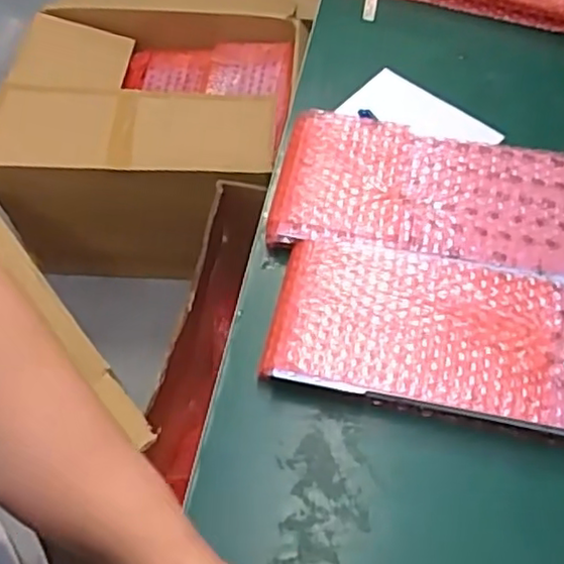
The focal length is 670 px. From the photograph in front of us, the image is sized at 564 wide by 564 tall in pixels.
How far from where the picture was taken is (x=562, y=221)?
21.56 inches

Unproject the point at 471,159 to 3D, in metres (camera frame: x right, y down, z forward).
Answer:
(0.164, -0.105, 0.570)

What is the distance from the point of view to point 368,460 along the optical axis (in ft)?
1.601

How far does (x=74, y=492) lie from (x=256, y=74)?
1.096 metres

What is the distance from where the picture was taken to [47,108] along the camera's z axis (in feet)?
3.874

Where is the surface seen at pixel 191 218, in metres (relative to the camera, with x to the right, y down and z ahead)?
(-0.167, -0.117, 1.229)

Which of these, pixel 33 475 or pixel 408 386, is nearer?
pixel 33 475

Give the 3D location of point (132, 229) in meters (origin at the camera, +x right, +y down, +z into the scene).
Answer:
(-0.284, -0.101, 1.276)

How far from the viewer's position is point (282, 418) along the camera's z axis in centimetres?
50.7

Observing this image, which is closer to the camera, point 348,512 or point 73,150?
point 348,512

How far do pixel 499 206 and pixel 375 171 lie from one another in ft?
0.354

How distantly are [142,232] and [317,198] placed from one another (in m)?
0.777

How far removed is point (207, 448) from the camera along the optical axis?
49.9 cm

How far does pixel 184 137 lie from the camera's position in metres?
1.161

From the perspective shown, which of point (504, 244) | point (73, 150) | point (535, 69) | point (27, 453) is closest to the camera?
point (27, 453)

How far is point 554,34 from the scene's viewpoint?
71.1cm

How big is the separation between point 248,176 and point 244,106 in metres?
0.173

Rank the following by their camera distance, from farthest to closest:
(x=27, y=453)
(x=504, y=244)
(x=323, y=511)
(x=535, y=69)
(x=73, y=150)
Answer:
(x=73, y=150) > (x=535, y=69) > (x=504, y=244) > (x=323, y=511) > (x=27, y=453)

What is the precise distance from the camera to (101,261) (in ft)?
4.543

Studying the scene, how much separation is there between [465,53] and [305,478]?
0.465 metres

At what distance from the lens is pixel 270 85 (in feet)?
4.277

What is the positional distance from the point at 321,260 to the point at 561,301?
0.187m

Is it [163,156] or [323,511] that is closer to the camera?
[323,511]
